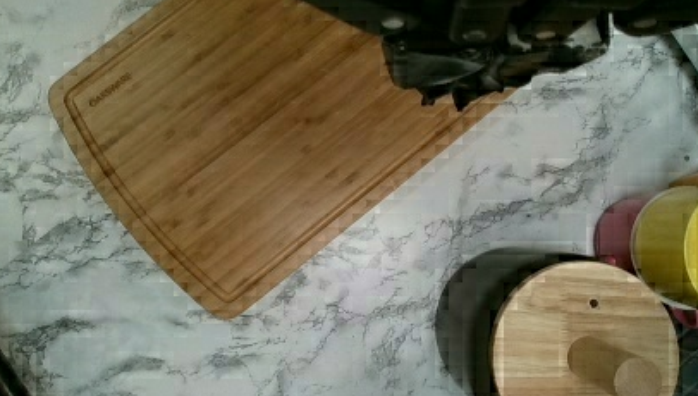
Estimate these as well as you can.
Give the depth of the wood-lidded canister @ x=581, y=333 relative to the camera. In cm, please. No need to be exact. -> Approximately 40 centimetres.
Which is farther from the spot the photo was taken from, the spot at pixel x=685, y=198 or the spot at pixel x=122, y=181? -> The spot at pixel x=122, y=181.
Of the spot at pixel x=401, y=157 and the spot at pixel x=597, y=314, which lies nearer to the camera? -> The spot at pixel x=597, y=314.
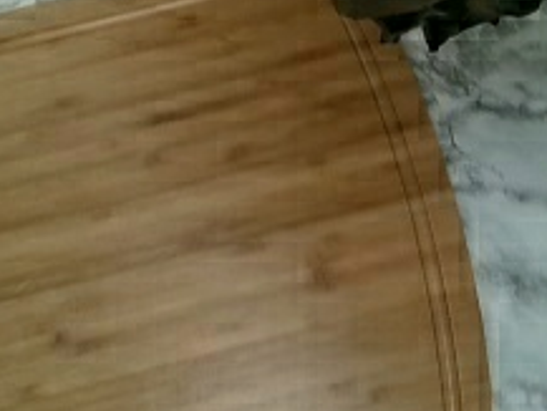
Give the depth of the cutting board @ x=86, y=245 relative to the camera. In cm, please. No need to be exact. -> Approximately 42 centimetres.
